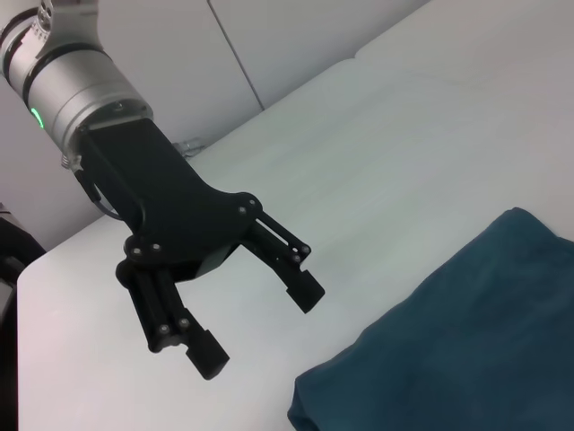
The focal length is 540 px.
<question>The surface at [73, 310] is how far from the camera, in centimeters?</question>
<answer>Around 63.6 centimeters</answer>
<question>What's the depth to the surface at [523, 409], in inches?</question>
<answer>Around 12.4 inches</answer>
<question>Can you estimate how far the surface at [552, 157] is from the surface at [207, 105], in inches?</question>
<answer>Around 20.4 inches</answer>
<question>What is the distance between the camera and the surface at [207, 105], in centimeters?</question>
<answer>Around 83.2 centimeters</answer>
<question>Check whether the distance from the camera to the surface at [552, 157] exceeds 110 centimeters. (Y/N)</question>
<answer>N</answer>
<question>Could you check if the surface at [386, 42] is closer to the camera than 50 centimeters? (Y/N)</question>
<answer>N</answer>
